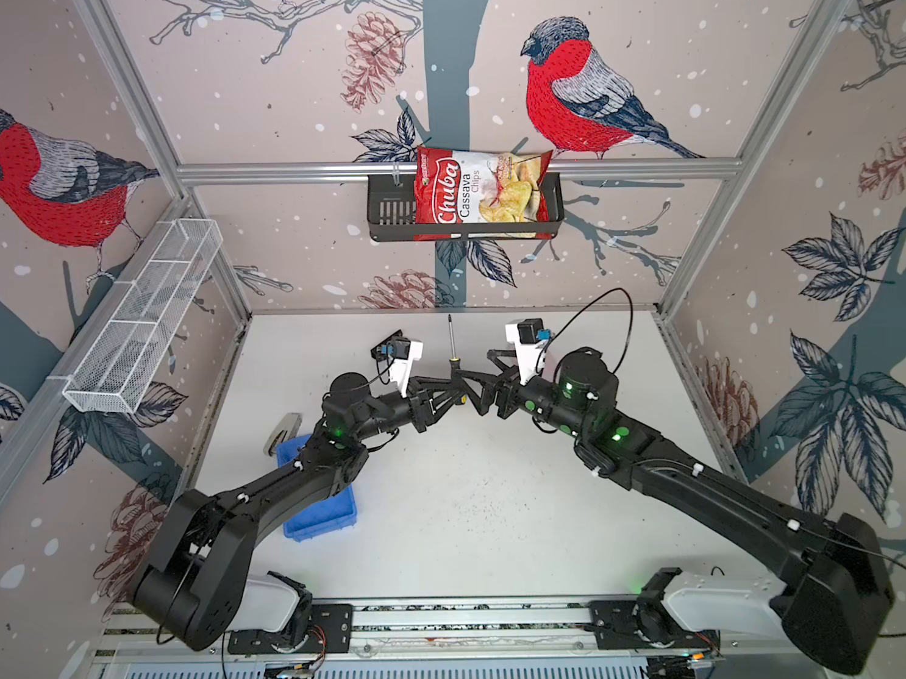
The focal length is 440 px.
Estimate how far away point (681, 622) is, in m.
0.621
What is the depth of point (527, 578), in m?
0.807
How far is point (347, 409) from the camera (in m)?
0.613
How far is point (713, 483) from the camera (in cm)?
49.4
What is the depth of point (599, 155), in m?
0.953
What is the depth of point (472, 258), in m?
1.165
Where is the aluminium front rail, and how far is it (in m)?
(567, 629), 0.759 m
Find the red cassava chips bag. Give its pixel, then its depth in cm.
(452, 187), 89.2 cm
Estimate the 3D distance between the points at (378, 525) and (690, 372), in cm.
88.1
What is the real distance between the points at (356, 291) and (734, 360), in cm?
94.0
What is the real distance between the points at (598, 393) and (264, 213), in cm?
88.1
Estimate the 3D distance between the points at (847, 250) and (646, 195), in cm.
40.1
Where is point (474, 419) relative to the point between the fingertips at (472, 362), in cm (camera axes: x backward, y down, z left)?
6.1, 8.2, 0.3
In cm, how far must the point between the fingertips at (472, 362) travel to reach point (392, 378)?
13.4
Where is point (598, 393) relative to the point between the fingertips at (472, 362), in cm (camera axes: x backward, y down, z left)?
18.6, 3.1, -13.7
